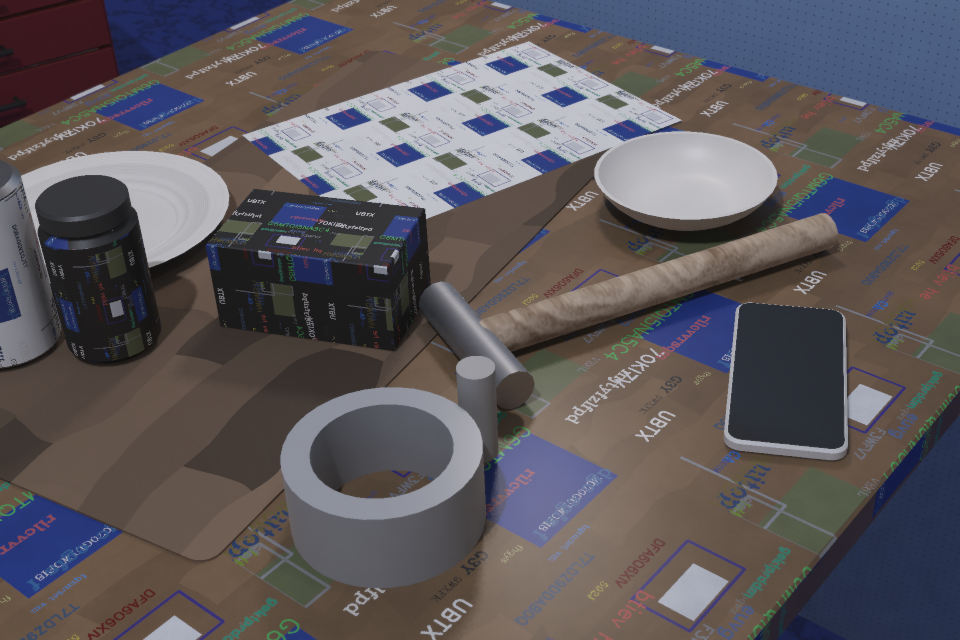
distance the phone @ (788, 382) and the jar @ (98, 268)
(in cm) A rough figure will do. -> 42
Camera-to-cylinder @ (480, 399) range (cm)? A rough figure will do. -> 74
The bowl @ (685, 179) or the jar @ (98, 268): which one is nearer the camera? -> jar
